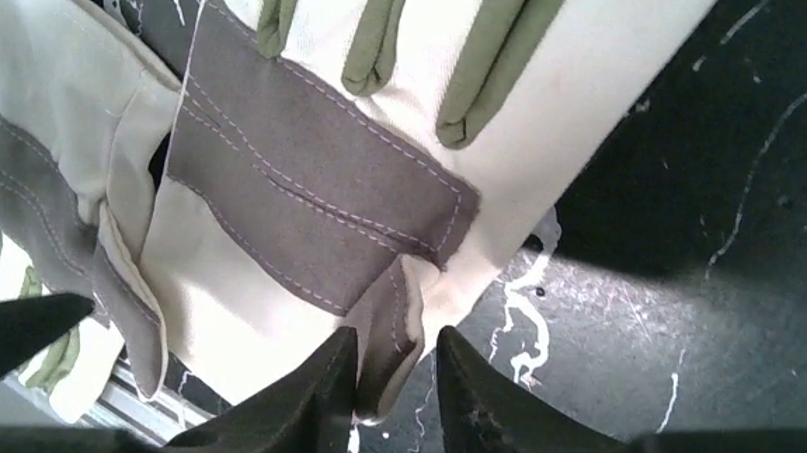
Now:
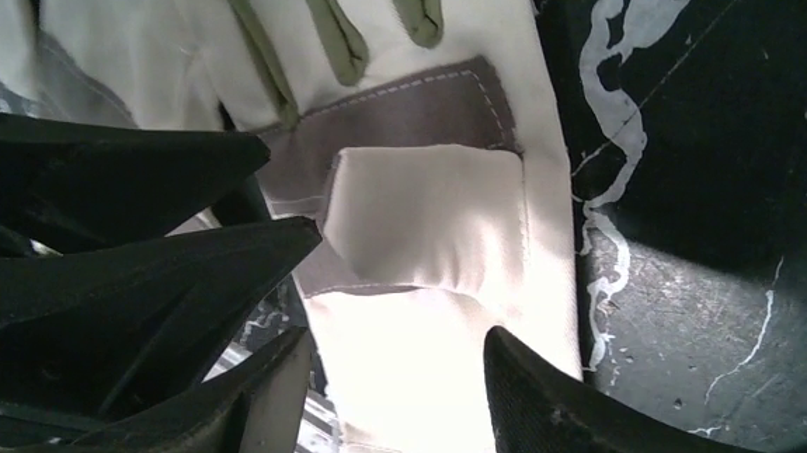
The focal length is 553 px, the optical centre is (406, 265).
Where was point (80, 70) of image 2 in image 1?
[1, 116]
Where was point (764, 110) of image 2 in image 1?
[665, 213]
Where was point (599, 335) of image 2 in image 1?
hidden
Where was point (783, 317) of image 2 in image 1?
[688, 398]
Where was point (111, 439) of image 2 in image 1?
on the gripper
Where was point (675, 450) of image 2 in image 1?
on the gripper
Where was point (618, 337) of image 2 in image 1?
hidden
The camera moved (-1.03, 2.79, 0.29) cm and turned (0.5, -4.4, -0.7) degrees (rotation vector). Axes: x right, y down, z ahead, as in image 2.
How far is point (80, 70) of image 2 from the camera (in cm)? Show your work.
Match in image 1: (1, 116)
Lens distortion: small
Corrected for the turn = (1, 116) rotated by (-0.5, 4.4, 0.7) degrees = (65, 124)
Shift in y = 124 - 70 = 54 px
Pixels from centre = 124 - 265 = -141 px
Depth = (focal length * move down - pixels from centre * move ahead) / shift = (553 * 2.79 - (-141) * 0.29) / 54 = (1542.87 - (-40.89)) / 54 = 1583.76 / 54 = 29.3 cm
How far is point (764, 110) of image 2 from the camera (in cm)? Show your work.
Match in image 1: (665, 213)
Lens distortion: small
Corrected for the turn = (665, 213) rotated by (-0.5, 4.4, 0.7) degrees = (719, 219)
Shift in y = 219 - 110 = 109 px
Pixels from centre = 219 - 265 = -46 px
Depth = (focal length * move down - pixels from centre * move ahead) / shift = (553 * 2.79 - (-46) * 0.29) / 109 = (1542.87 - (-13.34)) / 109 = 1556.21 / 109 = 14.3 cm
